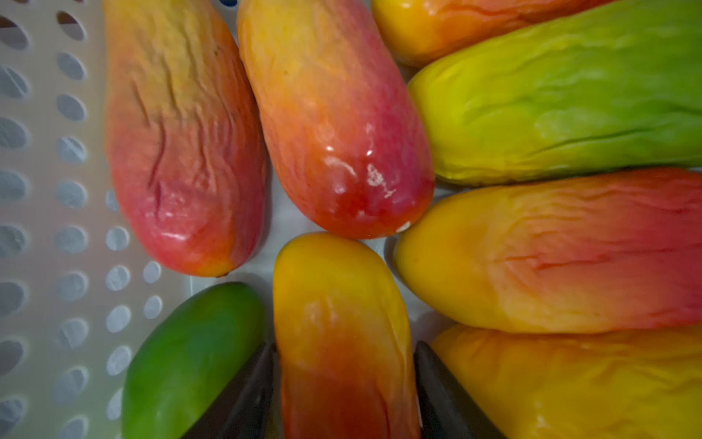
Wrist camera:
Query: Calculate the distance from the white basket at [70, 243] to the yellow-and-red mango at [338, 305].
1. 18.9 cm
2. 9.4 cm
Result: 2.
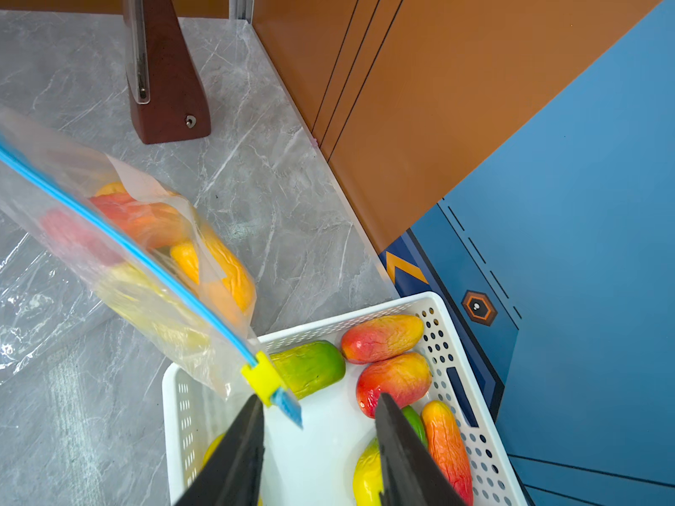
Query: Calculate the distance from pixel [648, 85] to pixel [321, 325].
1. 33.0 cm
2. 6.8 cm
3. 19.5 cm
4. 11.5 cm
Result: 1.
